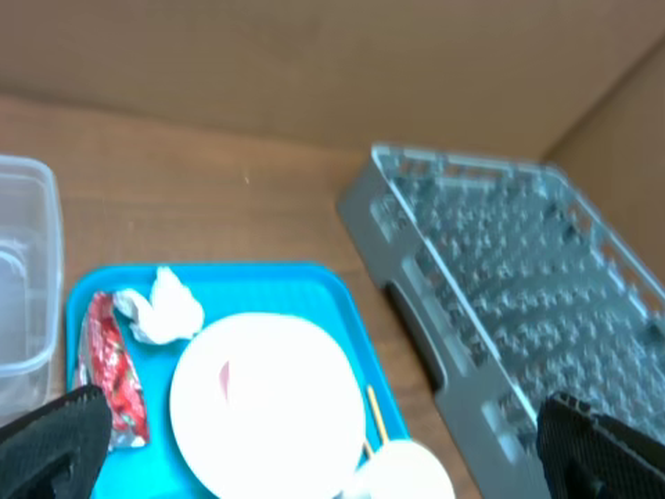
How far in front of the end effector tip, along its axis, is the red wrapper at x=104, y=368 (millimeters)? 211 mm.
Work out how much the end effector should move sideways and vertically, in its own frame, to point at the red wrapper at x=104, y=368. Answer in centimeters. 18 cm left, 17 cm down.
